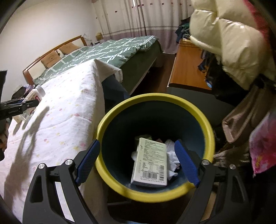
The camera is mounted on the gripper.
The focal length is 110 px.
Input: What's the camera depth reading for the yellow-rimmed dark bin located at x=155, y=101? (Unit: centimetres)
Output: 26.7 cm
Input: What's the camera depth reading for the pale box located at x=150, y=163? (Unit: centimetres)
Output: 22.0 cm
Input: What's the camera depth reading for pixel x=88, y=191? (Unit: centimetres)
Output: 10.7 cm
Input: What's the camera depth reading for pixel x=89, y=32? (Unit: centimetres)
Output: 238.8 cm
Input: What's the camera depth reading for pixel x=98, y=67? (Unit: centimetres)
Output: 37.9 cm
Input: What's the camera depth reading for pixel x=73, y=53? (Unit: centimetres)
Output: 183.9 cm
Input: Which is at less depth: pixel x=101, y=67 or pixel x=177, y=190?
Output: Pixel x=177, y=190
